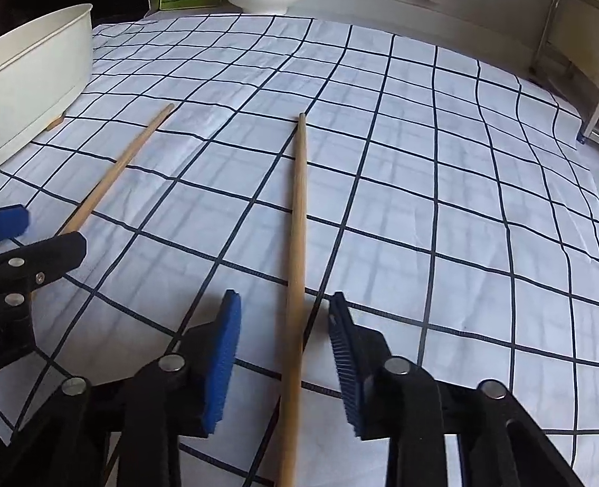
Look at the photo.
How far off is point (x=372, y=400) from whoever took this picture (centimetres)? No need to be exact.
7 cm
Estimate how far point (x=36, y=100) lies from point (x=503, y=152) in the physical scene. Measure in centimetres. No need to be exact.
36 cm
So how far is point (x=323, y=80) from point (x=372, y=400) (centimetres)? No need to be exact.
25 cm
If you measured from the camera, how much farther would point (x=26, y=369) be than point (x=493, y=461) (centimetres)? No need to be exact.
5 cm
What is the Euclidean distance between point (x=25, y=350) and point (x=493, y=461) (centimetres)? No need to be exact.
13 cm
